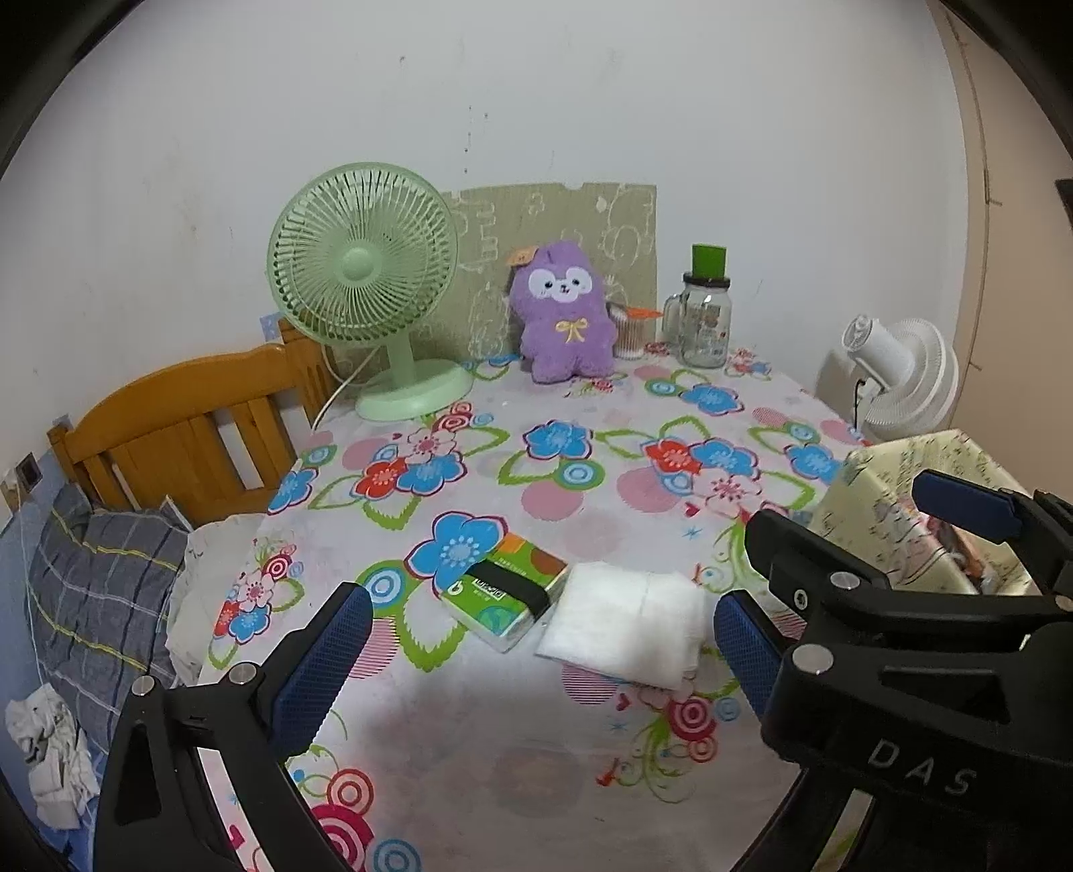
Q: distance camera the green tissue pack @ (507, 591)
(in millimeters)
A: Its depth is about 253 millimeters.
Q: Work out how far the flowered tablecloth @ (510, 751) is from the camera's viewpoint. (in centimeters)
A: Close to 18.7 centimeters.
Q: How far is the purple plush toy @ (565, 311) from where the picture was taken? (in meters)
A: Somewhere near 0.532 meters.
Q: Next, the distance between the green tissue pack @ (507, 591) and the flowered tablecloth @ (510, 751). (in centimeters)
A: About 10.1 centimeters.
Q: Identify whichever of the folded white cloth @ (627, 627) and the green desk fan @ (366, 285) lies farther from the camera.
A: The green desk fan.
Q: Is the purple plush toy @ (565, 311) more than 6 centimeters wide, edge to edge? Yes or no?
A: yes
